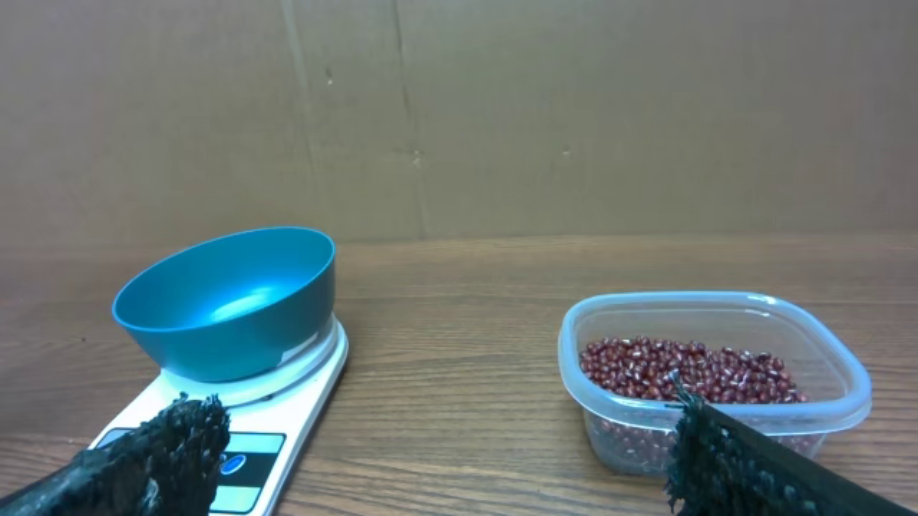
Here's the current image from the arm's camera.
| the blue bowl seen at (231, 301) offset from gripper (L/R) (millimeters) | 213 to the left |
| TCP approach distance the blue bowl (millimeters) | 306 |
| finger-to-white scale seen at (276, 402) gap (millimeters) | 290 |
